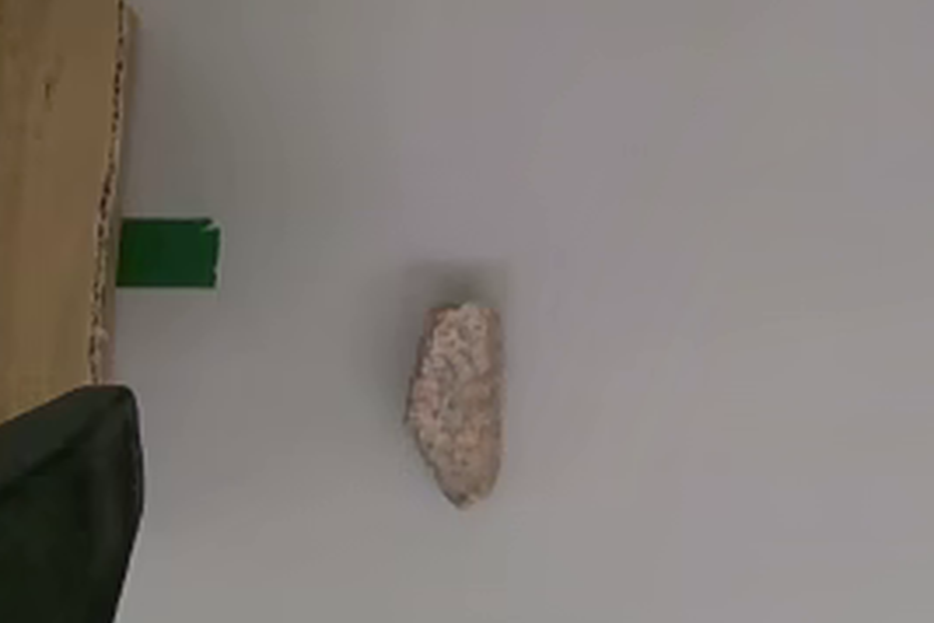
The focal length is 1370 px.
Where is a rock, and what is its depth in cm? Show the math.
Position in the image: (456, 372)
Endpoints: (454, 306), (454, 502)
Span in the image = 502 - 306 = 196 px
Actual span ≈ 6.7 cm
Depth = focal length × actual span / span in the image = 1370 × 6.7 / 196 = 46.8 cm
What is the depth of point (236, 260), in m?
0.50
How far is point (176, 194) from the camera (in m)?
0.50
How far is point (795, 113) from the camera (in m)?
0.51
